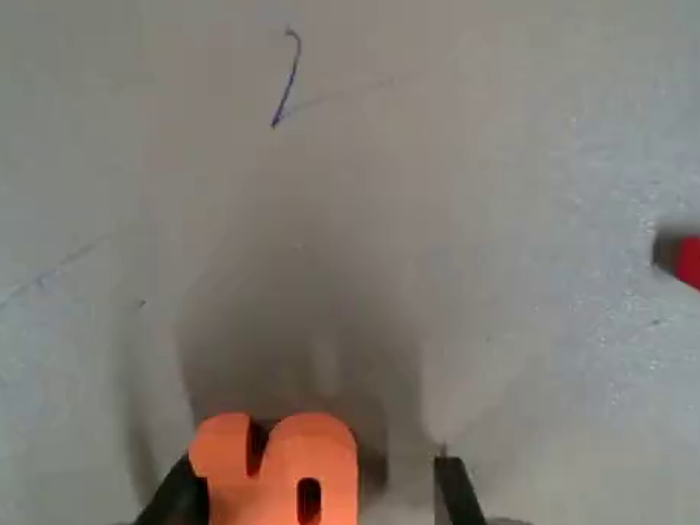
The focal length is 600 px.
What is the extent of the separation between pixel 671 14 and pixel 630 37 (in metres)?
0.010

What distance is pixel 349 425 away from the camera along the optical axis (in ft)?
0.500

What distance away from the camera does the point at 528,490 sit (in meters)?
0.159

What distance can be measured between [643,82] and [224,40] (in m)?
0.095

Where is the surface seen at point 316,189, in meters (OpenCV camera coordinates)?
(-0.008, -0.017, 0.138)

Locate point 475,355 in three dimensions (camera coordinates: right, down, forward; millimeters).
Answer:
(32, 23, 149)

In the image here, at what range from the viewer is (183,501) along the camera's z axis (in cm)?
12.6

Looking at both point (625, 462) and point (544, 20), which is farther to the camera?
point (625, 462)

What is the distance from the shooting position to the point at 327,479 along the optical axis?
5.61 inches

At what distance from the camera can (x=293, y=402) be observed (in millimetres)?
151

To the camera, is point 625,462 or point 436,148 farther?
point 625,462

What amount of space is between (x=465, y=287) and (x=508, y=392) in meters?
0.031

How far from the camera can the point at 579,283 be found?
0.146 m

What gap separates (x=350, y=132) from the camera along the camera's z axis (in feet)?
0.445

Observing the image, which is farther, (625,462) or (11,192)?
(625,462)

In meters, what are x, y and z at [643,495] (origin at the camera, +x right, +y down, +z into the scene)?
(0.081, 0.064, 0.160)

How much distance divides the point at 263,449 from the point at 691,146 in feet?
0.419

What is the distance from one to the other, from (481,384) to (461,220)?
0.043m

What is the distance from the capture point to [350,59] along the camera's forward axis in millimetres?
132

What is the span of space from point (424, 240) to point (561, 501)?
83 millimetres

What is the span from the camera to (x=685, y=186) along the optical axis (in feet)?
0.463
